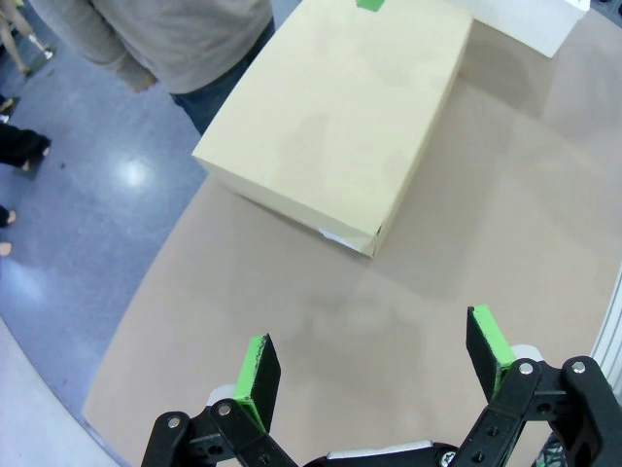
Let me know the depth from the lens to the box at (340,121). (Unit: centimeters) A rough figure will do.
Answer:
Roughly 35 cm.
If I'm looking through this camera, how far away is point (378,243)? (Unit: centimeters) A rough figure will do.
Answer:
Close to 39 cm.
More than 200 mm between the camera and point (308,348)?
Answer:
yes
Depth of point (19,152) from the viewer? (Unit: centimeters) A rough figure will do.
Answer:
Roughly 160 cm.
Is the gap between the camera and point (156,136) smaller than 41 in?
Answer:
no
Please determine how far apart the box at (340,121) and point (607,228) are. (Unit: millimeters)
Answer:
Around 427 mm, point to point.
